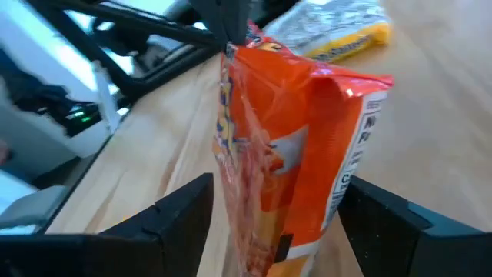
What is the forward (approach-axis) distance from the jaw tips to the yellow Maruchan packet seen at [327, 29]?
6.0 inches
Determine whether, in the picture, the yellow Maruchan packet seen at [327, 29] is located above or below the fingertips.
Above
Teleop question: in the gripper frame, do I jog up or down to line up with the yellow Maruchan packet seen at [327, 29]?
Up
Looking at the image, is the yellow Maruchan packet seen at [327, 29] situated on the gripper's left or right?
Right
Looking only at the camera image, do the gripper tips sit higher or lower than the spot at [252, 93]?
Lower
